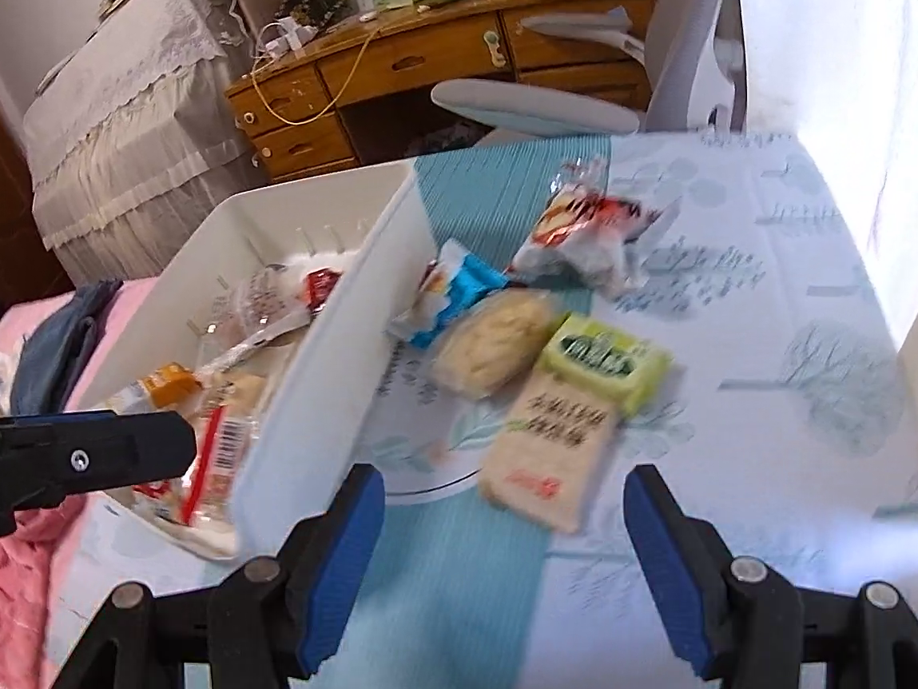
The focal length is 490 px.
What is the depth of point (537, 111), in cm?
47.7
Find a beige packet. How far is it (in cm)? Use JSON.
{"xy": [539, 467], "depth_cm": 25.7}
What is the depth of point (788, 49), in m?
0.347
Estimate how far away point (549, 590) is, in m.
0.226
